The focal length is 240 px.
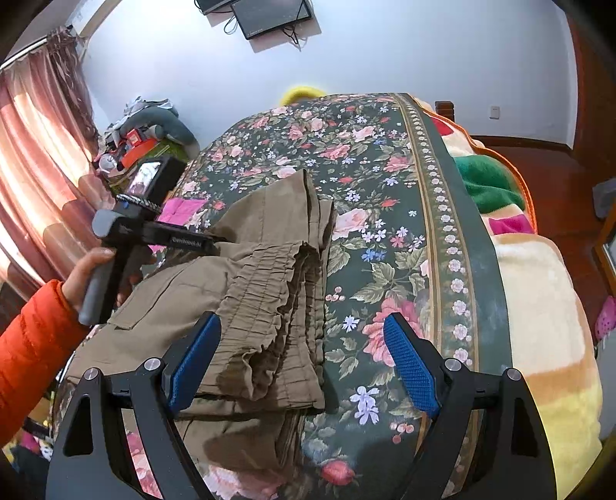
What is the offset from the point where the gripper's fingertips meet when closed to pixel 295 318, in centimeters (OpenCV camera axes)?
(-0.5, 1.2, 5.0)

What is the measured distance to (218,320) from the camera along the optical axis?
10.7 centimetres

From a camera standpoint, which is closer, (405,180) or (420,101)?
(405,180)

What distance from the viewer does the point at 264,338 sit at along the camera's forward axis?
0.487 feet

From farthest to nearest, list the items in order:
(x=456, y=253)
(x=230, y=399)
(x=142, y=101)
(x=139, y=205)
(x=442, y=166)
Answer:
(x=142, y=101) > (x=442, y=166) > (x=139, y=205) > (x=456, y=253) > (x=230, y=399)

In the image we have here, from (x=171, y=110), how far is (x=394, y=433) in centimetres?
195.9

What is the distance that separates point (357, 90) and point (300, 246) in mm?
1379

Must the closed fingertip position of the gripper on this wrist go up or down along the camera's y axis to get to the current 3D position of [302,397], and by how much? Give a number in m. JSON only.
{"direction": "down", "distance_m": 0.052}

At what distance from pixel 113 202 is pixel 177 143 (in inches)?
28.77

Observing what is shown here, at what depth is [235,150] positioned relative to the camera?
663 mm

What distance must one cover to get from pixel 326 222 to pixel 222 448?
256mm

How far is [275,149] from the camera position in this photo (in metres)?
0.607

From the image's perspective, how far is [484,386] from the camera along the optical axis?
5.5cm

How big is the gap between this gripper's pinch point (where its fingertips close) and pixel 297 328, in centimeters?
4.6

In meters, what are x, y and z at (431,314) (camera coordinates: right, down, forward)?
(0.099, 0.045, 0.157)

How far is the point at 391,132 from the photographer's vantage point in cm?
39.7

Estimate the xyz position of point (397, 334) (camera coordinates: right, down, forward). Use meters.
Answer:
(0.043, 0.035, 0.096)

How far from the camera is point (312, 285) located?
217mm

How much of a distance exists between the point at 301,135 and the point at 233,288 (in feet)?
1.771

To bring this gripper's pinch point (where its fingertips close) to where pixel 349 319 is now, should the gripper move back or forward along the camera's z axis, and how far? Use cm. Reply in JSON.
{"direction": "forward", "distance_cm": 6.5}

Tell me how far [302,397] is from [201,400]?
67 millimetres

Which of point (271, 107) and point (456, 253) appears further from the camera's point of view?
point (271, 107)

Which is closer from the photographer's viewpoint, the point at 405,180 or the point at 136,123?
the point at 405,180

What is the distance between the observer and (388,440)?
4.10 inches

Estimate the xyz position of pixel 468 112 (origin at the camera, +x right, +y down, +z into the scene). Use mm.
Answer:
(1071, -916, 1031)

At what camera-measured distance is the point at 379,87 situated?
1094 mm

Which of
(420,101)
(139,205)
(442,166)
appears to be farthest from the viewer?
(420,101)
